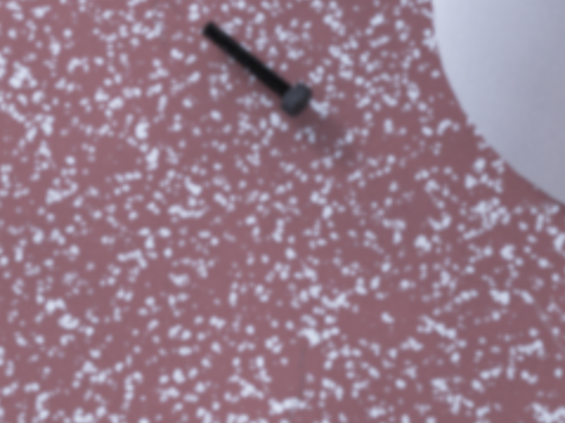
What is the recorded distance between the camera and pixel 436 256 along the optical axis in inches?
7.74

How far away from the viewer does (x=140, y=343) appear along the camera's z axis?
19.2 centimetres

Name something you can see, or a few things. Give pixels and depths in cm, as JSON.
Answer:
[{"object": "bolt", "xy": [261, 72], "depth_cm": 20.4}]

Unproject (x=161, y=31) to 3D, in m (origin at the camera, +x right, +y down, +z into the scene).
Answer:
(-0.020, -0.030, 0.212)

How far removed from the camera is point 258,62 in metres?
0.205

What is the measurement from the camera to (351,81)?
0.208m

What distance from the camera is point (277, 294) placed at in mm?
195

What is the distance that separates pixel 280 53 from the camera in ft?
0.688

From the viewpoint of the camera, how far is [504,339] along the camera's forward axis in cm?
19.2

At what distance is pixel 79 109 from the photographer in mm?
206

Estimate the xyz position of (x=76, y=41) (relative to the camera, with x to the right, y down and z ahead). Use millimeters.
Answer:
(-35, -29, 211)
